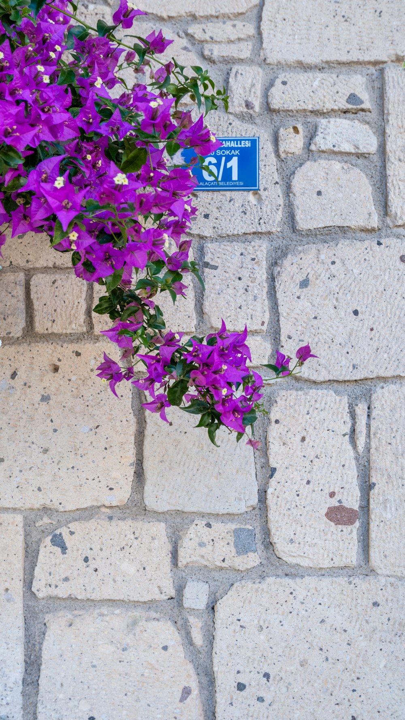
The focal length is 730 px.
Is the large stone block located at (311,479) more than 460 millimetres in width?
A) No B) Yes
A)
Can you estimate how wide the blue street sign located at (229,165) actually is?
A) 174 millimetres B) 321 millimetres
A)
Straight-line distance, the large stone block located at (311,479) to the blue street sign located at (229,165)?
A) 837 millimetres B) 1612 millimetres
A)
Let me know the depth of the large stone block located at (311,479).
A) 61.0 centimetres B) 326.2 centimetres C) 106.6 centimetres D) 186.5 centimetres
D)
